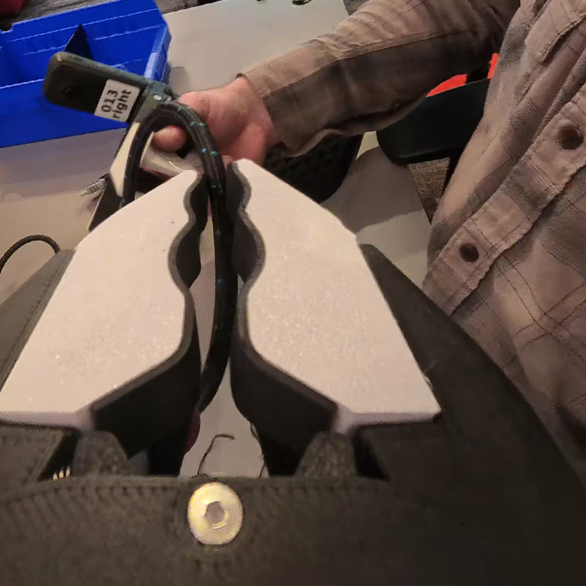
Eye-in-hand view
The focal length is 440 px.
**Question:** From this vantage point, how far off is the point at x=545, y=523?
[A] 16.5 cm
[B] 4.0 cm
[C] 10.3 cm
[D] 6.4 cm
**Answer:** [D] 6.4 cm

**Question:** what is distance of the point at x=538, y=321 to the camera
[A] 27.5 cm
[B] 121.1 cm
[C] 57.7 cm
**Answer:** [A] 27.5 cm

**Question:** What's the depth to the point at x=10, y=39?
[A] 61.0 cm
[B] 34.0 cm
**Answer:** [A] 61.0 cm

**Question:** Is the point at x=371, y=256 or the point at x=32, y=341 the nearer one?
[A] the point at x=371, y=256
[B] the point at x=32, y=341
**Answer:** [B] the point at x=32, y=341

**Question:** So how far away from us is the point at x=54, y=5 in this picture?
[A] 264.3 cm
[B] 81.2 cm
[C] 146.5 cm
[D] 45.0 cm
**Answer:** [A] 264.3 cm

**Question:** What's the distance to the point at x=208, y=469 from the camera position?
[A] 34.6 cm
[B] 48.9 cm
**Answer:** [A] 34.6 cm

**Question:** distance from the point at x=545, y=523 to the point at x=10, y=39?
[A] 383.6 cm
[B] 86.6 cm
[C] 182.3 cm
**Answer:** [B] 86.6 cm

